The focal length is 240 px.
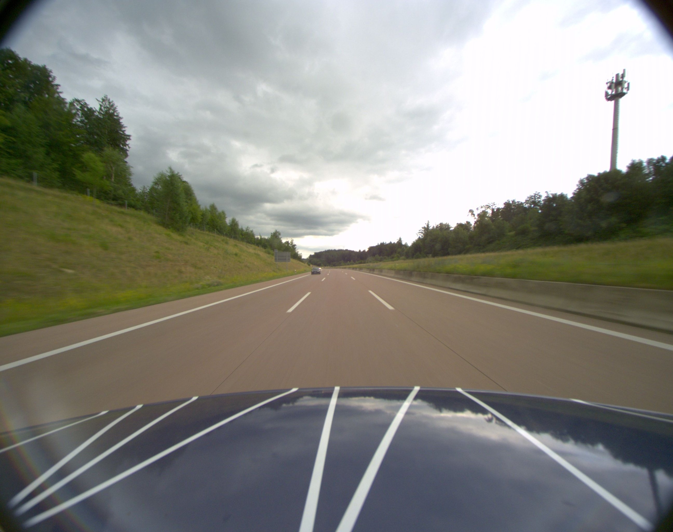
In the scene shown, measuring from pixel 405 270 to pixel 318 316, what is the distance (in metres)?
17.5

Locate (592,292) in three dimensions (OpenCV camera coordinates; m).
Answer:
(6.63, 0.62, 6.14)

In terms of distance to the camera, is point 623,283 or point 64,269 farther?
point 64,269

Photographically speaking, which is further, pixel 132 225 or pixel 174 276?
pixel 132 225

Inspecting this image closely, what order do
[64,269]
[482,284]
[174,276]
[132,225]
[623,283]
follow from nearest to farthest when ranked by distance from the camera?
1. [623,283]
2. [482,284]
3. [64,269]
4. [174,276]
5. [132,225]

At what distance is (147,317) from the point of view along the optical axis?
860 cm

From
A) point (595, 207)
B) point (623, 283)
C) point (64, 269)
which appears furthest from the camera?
point (595, 207)

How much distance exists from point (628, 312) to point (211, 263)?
33849 millimetres

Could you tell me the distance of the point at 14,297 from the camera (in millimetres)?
9933

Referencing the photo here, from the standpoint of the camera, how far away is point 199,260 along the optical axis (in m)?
29.2

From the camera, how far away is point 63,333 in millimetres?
6658

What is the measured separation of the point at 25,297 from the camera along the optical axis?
1020 centimetres

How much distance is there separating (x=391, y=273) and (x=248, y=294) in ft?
63.0

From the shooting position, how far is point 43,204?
2004 cm

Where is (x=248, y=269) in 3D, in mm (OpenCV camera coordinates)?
(-14588, 173, 38788)

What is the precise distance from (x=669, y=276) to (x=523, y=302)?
331cm

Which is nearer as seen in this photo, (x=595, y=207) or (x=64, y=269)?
(x=64, y=269)

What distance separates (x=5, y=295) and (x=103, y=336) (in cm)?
839

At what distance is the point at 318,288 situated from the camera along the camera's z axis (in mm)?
17548

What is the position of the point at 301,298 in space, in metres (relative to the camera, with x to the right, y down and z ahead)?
(-1.84, 1.55, 12.12)

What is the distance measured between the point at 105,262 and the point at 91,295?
5.63 metres

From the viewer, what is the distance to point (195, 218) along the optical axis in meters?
42.6

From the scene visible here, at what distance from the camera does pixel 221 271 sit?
29.4 m
